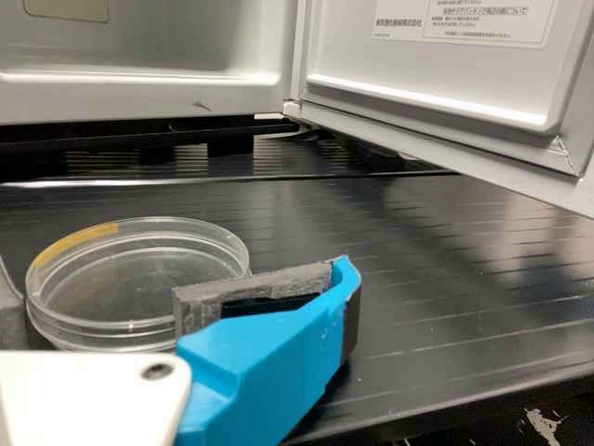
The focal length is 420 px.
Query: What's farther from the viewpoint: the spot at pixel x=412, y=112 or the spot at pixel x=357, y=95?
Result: spot at pixel x=357, y=95
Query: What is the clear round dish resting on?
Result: A black, grooved surface
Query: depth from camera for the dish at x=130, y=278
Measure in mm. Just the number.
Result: 207
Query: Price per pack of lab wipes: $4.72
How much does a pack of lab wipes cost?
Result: $4.72
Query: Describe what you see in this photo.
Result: A clear round dish with a strip of yellowish tape on its rim sits on a black, grooved surface. A bright blue gripper part with a grey pad reaches in from the bottom of the picture. Behind them is a white appliance with its door open.
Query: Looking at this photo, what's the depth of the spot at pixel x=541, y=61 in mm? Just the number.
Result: 244
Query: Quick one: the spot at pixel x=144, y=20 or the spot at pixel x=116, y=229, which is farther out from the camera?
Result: spot at pixel x=144, y=20
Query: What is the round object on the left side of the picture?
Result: It is a clear, shallow dish that looks like a petri dish.
